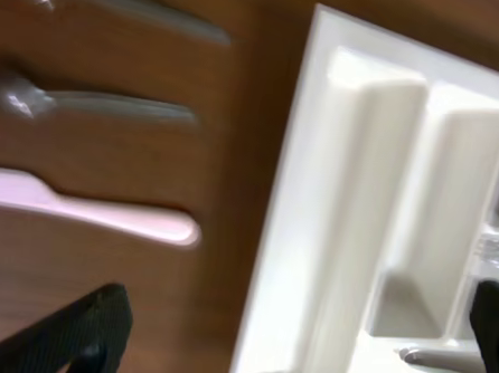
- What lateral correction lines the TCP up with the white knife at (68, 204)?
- 156 mm left
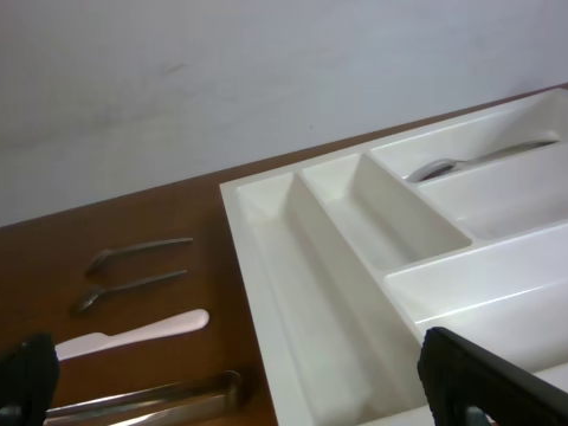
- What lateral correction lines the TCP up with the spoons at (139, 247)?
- 126 mm left
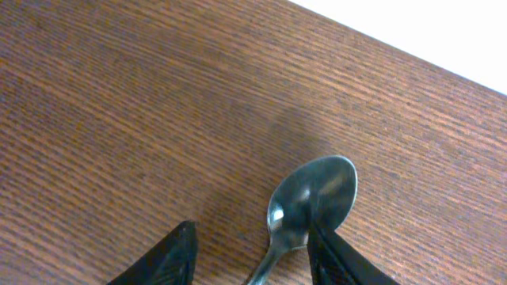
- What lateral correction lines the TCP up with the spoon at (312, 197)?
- 23 mm right
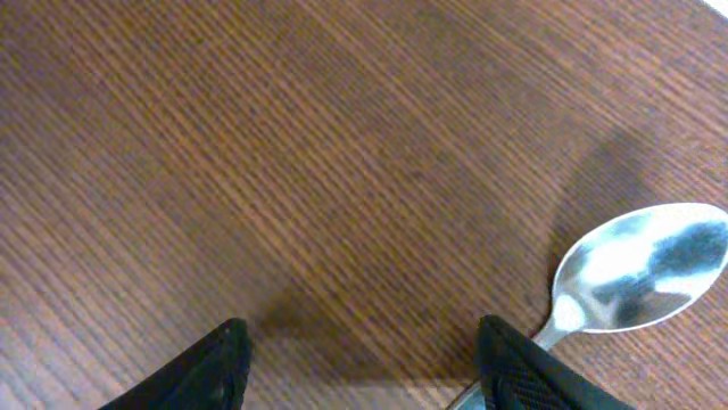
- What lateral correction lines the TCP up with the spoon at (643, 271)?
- 74 mm right
